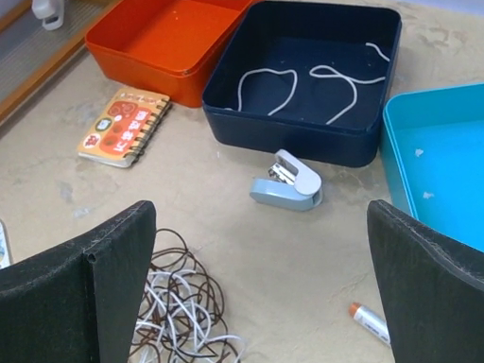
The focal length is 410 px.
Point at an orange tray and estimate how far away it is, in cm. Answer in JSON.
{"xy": [155, 42], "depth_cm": 58.9}
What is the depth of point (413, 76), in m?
0.48
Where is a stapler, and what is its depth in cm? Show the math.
Position in the image: (288, 192)
Opposite edges: (276, 206), (306, 166)
Size in the image = √((306 − 276)² + (206 − 166)²) = 50 px
Actual size ≈ 4.8 cm
Depth = focal length × actual size ÷ size in the image = 410 × 4.8 ÷ 50 = 39.4 cm
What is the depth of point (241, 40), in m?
0.50
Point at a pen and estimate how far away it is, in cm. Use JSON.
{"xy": [364, 316], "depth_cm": 32.7}
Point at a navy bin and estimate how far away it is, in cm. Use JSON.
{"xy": [294, 36], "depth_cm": 53.9}
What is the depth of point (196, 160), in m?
0.46
